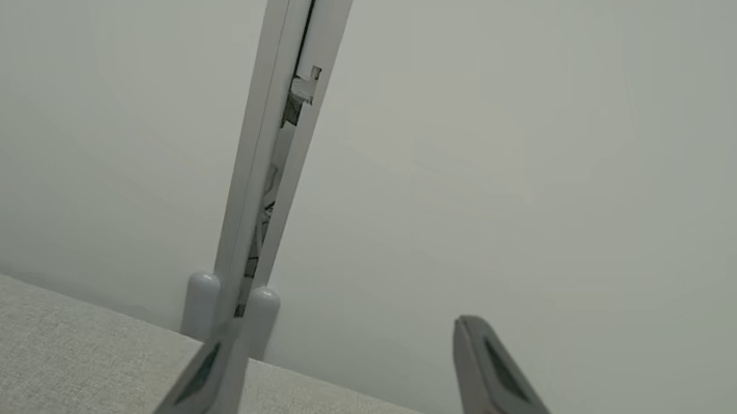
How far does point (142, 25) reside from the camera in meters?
0.496

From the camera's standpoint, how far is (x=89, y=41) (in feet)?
1.657

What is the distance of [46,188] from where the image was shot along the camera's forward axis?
0.574 meters

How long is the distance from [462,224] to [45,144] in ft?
1.530

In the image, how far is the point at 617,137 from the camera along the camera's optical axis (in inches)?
20.08

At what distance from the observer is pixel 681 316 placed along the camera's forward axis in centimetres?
57.7

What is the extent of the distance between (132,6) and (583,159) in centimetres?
46.0

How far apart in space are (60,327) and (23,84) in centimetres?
34.0

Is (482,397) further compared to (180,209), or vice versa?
(180,209)

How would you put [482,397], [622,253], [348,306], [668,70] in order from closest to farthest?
1. [482,397]
2. [668,70]
3. [622,253]
4. [348,306]

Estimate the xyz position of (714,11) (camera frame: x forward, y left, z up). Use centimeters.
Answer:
(46.1, -29.5, 16.7)

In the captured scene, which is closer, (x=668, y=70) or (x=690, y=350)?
(x=668, y=70)

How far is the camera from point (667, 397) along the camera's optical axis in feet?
2.047

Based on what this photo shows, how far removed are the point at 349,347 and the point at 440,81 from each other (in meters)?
0.342

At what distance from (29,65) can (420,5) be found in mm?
399

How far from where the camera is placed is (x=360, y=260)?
1.945 ft

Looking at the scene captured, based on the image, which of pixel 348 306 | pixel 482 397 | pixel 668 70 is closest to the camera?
pixel 482 397

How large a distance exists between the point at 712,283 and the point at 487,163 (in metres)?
0.278

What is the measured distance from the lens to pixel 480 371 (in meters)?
0.088

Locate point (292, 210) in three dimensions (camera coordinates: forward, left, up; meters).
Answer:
(0.576, 0.087, -0.005)

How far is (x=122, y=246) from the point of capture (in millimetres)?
600

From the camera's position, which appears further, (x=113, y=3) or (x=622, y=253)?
(x=622, y=253)

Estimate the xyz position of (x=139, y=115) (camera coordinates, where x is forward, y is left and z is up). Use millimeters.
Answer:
(532, 240, 95)
